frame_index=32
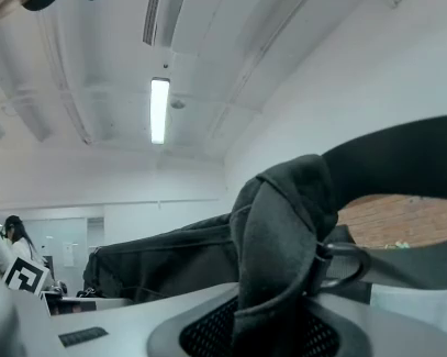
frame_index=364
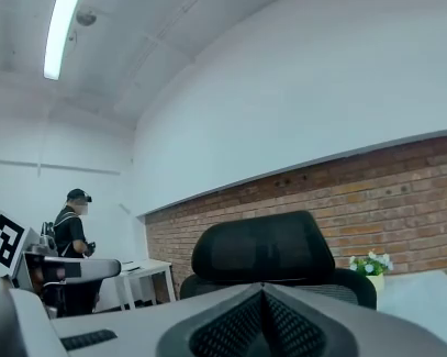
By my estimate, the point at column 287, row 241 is 0.32 m from the camera.
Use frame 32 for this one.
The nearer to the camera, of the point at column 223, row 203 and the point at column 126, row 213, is the point at column 126, row 213.
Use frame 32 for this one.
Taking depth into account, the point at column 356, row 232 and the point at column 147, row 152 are 3.53 m apart.
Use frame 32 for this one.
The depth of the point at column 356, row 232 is 1.09 m.
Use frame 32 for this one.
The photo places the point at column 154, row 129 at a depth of 2.23 m.
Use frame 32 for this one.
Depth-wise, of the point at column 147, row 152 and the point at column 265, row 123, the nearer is the point at column 265, row 123.
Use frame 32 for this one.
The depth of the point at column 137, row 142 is 3.17 m.
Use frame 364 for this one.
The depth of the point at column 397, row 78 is 0.48 m.
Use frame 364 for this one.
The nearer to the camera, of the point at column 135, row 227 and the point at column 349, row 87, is the point at column 349, row 87.
